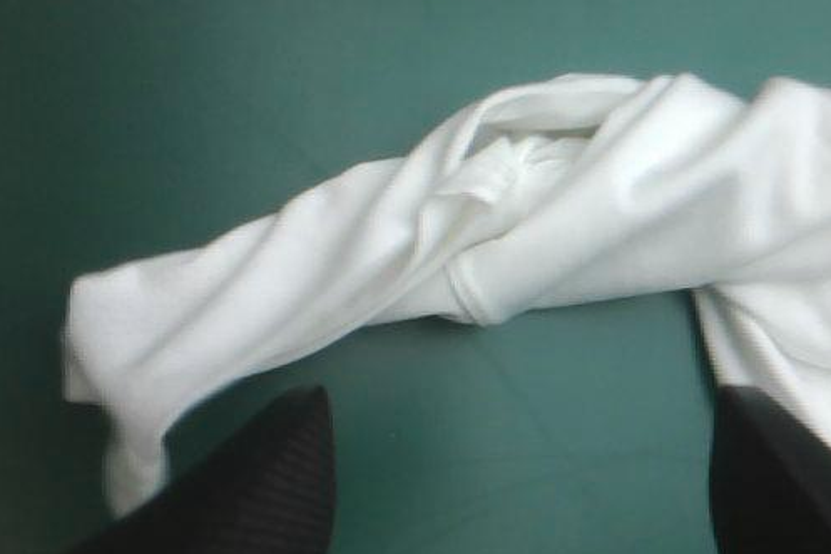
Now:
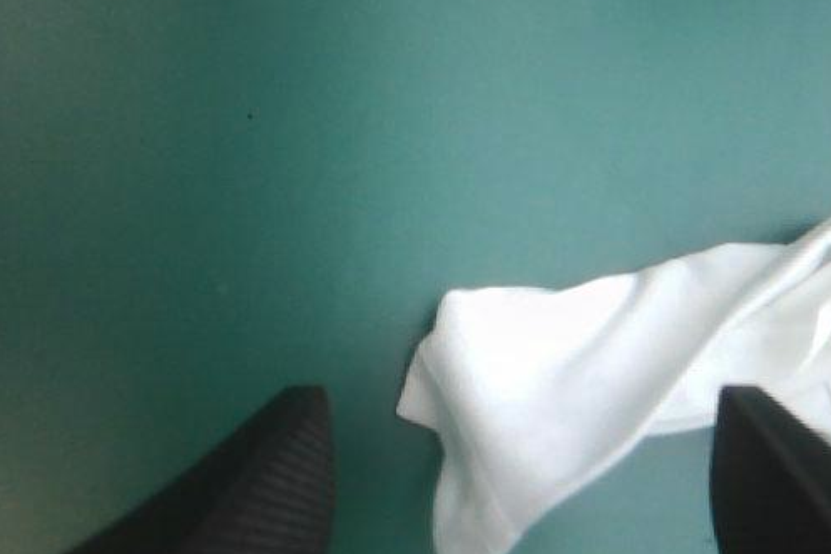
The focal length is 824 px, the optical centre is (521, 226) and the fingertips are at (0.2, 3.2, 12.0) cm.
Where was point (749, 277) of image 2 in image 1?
[375, 192]
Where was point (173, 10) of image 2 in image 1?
out of view
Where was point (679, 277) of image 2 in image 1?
[313, 205]
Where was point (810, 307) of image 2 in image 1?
[419, 208]
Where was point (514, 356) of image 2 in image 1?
[142, 321]
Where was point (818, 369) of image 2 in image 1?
[430, 262]
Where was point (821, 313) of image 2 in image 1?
[425, 214]
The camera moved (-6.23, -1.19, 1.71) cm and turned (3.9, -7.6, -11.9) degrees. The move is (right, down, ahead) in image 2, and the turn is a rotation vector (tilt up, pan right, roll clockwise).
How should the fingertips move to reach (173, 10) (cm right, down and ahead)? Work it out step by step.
Match in image 1: out of view, so can't triangulate
Depth by eye: about 21.2 cm
Right of the camera = (x - centre x) * depth / focal length = (173 - 521) * 21.2 / 824 = -9.0 cm
Down from the camera = (y - centre y) * depth / focal length = (10 - 226) * 21.2 / 824 = -5.6 cm
Offset = (right, down, depth) - fingertips = (-9.0, -5.6, 21.2) - (0.2, 3.2, 12.0) = (-9.2, -8.8, 9.2) cm
Is that point where the fingertips would close? no
